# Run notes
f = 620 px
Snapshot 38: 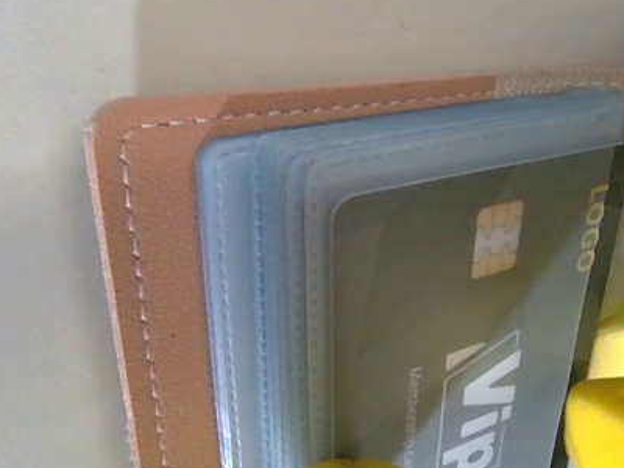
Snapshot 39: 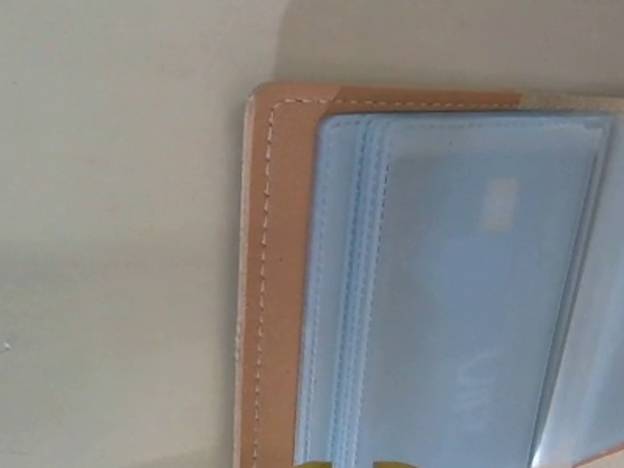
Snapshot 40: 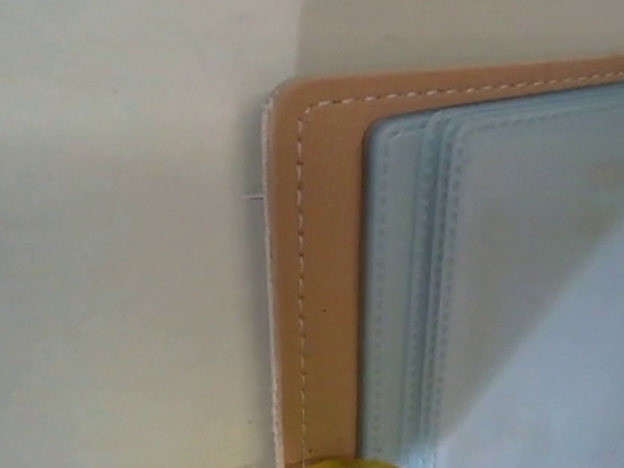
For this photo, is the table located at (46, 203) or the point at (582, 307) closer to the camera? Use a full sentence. Out of the table located at (46, 203) and the point at (582, 307), closest to the camera is the table located at (46, 203).
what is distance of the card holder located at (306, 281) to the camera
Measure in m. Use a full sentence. The depth of the card holder located at (306, 281) is 0.077 metres.
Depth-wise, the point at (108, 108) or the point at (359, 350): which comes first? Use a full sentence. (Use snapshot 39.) Between the point at (359, 350) and the point at (108, 108), the nearer to the camera turns out to be the point at (108, 108).
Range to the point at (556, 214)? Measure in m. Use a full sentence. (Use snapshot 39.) The z-distance from the camera to the point at (556, 214) is 0.127 metres.
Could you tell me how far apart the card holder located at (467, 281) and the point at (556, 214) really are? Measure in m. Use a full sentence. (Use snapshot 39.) The segment joining the card holder located at (467, 281) and the point at (556, 214) has a length of 0.025 metres.
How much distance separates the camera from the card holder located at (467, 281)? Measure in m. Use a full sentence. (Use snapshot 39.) The photo places the card holder located at (467, 281) at a depth of 0.122 metres.
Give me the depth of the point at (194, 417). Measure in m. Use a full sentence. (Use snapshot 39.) The distance from the camera to the point at (194, 417) is 0.116 metres.
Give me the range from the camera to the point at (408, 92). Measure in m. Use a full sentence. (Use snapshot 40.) The point at (408, 92) appears at a camera distance of 0.075 metres.
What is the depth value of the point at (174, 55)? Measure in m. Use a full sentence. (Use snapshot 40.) From where the picture was taken, the point at (174, 55) is about 0.066 metres away.
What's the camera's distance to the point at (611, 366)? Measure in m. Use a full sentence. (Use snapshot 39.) The camera is separated from the point at (611, 366) by 0.156 metres.
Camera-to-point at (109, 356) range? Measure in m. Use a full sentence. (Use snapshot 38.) The point at (109, 356) is at a depth of 0.083 metres.
